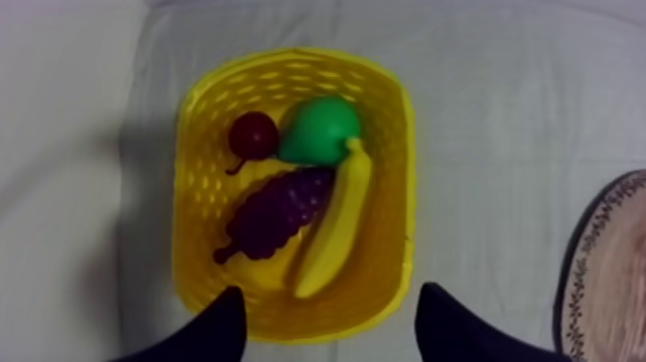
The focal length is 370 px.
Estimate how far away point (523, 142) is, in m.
0.370
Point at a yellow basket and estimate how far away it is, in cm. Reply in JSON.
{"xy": [288, 60], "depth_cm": 30.4}
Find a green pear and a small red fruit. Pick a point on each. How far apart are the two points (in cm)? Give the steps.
Green pear: pixel (322, 130), depth ≈ 33.6 cm
Small red fruit: pixel (252, 136), depth ≈ 34.3 cm
Offset across the image ≈ 6.6 cm
Depth offset = 34.3 - 33.6 = 0.7 cm
Straight-line distance = √(offset across the image² + depth offset²) = √(6.6² + 0.7²) = 6.6 cm
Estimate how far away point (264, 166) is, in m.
0.377
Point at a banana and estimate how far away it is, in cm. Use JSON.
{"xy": [332, 226], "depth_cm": 33.6}
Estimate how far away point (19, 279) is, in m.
0.241
